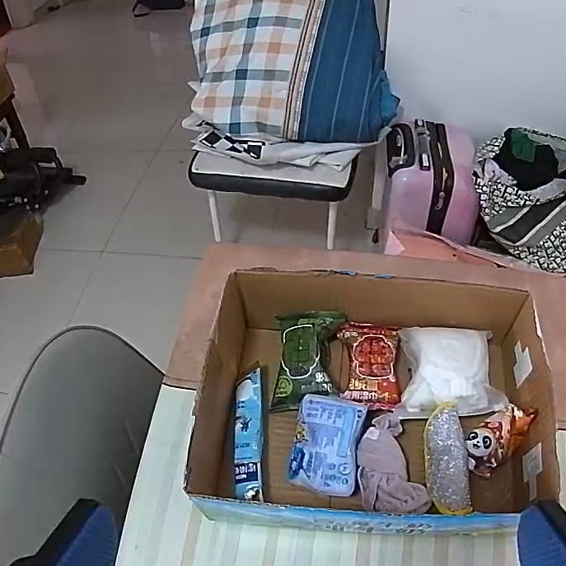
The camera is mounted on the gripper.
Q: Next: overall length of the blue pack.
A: 9.6 cm
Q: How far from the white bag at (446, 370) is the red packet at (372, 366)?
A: 8.2 cm
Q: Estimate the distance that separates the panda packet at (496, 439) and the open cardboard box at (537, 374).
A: 8.0 cm
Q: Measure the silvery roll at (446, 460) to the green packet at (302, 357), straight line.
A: 18.6 cm
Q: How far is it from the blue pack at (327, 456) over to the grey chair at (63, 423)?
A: 27.6 cm
